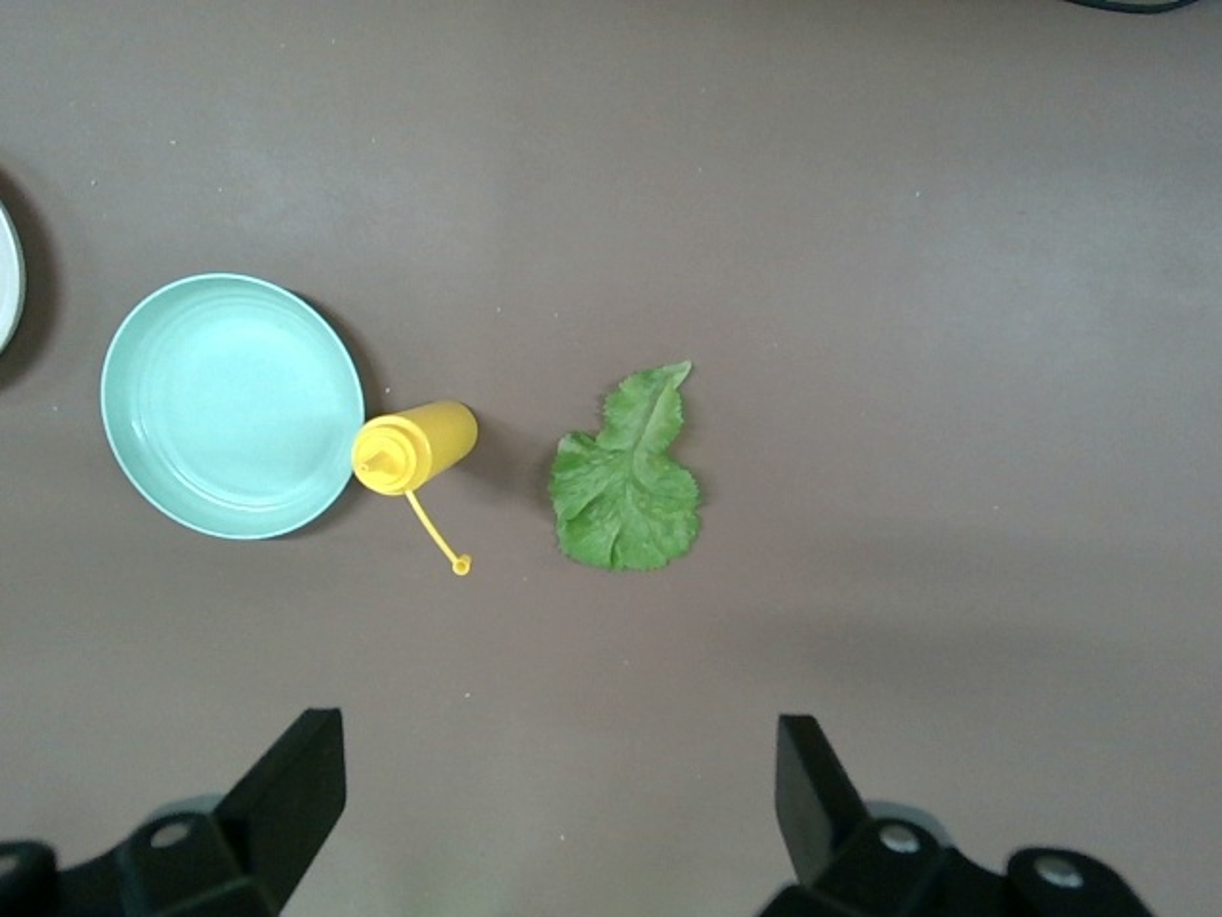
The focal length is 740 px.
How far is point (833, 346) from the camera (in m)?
0.55
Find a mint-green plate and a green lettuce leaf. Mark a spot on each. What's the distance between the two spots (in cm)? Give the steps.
Mint-green plate: at (231, 386), depth ≈ 56.3 cm
Green lettuce leaf: at (625, 501), depth ≈ 56.9 cm
Offset across the image ≈ 31.4 cm
Depth offset = 56.9 - 56.3 = 0.6 cm
Straight-line distance = √(offset across the image² + depth offset²) = √(31.4² + 0.6²) = 31.4 cm
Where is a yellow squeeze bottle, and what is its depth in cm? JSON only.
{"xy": [401, 449], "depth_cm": 41.7}
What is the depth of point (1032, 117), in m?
0.52
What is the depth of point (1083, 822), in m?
0.61
